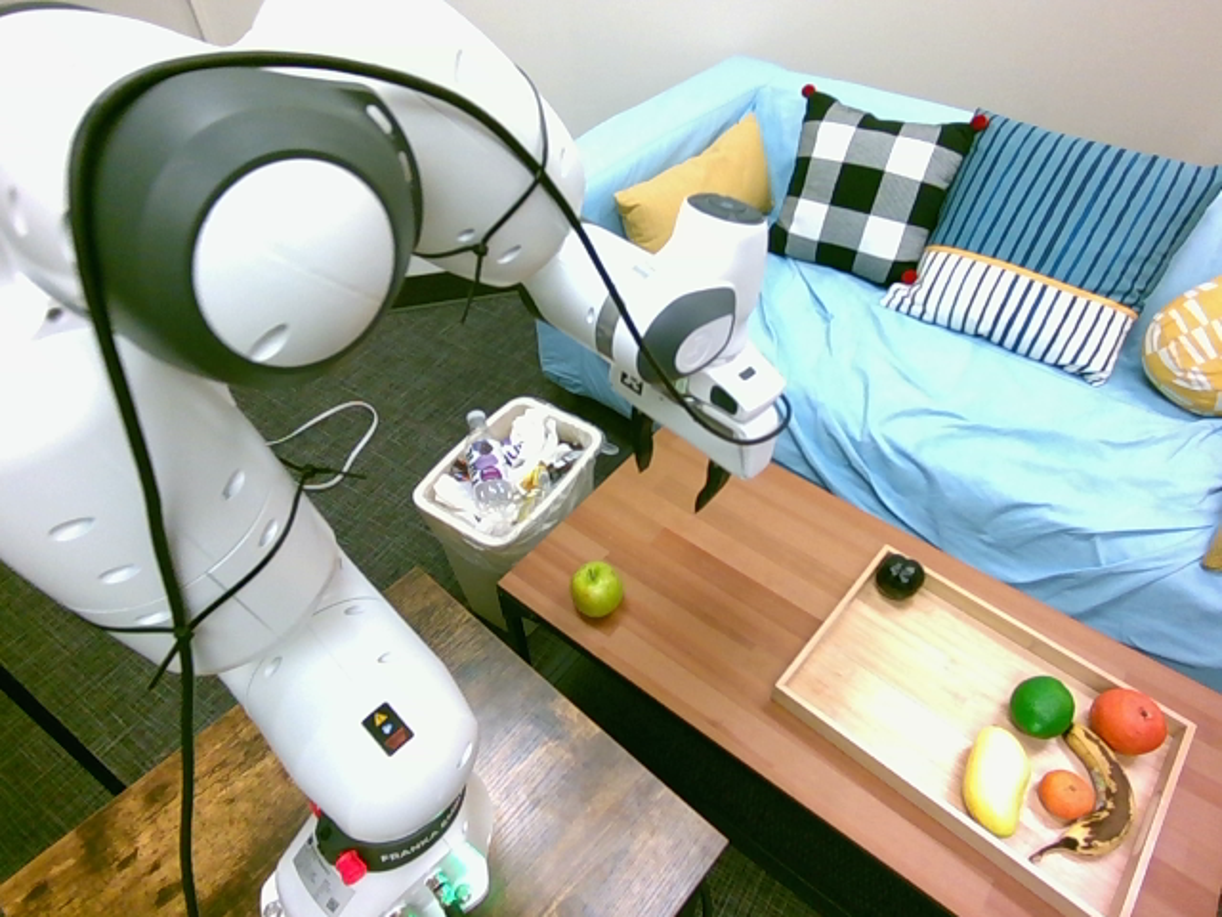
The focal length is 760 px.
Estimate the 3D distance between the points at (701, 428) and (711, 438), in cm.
1.5
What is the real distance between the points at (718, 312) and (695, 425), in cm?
17.3
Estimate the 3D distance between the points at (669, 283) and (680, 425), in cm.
21.5
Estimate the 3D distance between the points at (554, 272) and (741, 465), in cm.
26.9
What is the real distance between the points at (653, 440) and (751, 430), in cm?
17.4
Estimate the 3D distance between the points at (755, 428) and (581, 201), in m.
0.357
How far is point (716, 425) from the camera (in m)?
0.772
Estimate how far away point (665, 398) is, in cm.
81.1
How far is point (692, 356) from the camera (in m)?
0.649
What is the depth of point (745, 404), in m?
0.723
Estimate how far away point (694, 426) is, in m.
0.796
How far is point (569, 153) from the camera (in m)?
0.433
